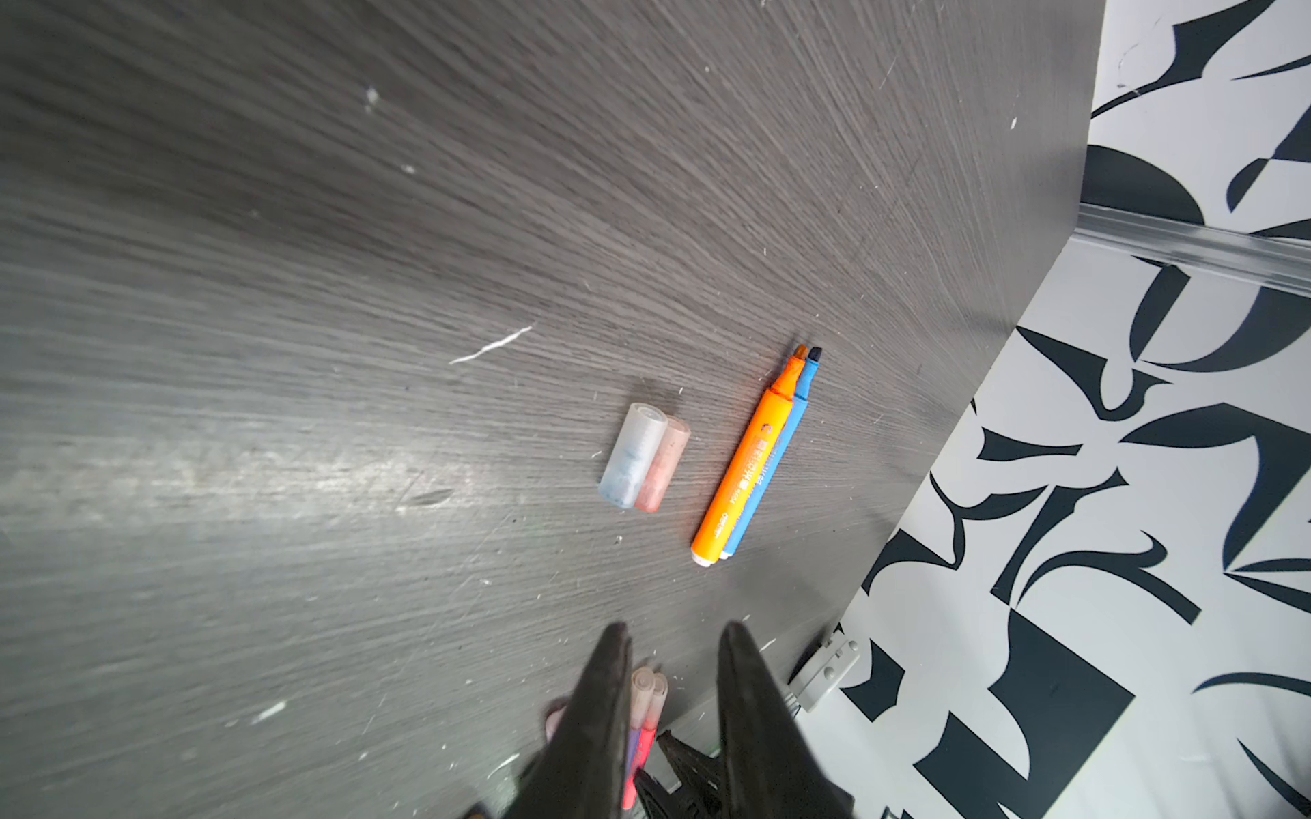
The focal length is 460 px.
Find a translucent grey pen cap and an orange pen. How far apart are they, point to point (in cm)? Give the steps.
Translucent grey pen cap: pixel (644, 424), depth: about 16.7 cm
Orange pen: pixel (776, 405), depth: about 23.1 cm
Difference across the image: about 6.3 cm
Depth difference = 23.1 - 16.7 = 6.4 cm
Distance = sqrt(difference across the image^2 + depth difference^2) = sqrt(6.3^2 + 6.4^2) = 9.0 cm
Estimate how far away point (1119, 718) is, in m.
0.547
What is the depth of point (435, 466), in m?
0.131
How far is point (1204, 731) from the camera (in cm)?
50.6
